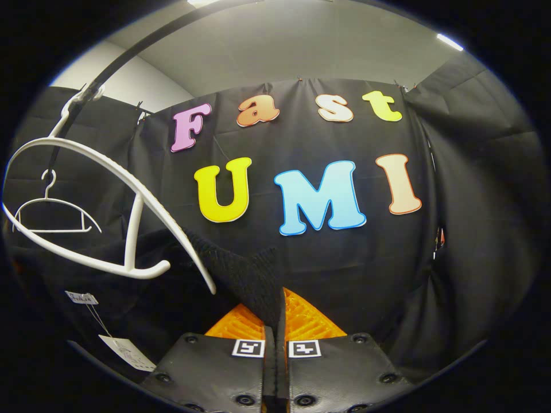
(1) Which one's further back, the surface at x=250, y=150 or the surface at x=357, y=187?
Options: the surface at x=357, y=187 | the surface at x=250, y=150
Solution: the surface at x=250, y=150
(2) Quick sanity check: the surface at x=323, y=144 more than 100 centimeters out from the camera?
Options: No | Yes
Solution: No
(3) Range to the surface at x=244, y=115?
Options: 82 centimeters | 136 centimeters
Solution: 82 centimeters
(4) The surface at x=323, y=189 and the surface at x=356, y=120: distance?
Options: 252 centimeters | 77 centimeters | 140 centimeters | 43 centimeters
Solution: 43 centimeters
(5) For this image, determine the depth of the surface at x=408, y=315.
Options: 13 centimeters | 27 centimeters | 6 centimeters | 56 centimeters
Solution: 56 centimeters
(6) Work out how far the surface at x=323, y=144 is from the surface at x=250, y=150.
Options: 249 centimeters | 126 centimeters | 64 centimeters | 32 centimeters
Solution: 32 centimeters
(7) In this photo, does the surface at x=323, y=189 lie less than 40 centimeters from the point the shot was taken from?
Options: No | Yes
Solution: No
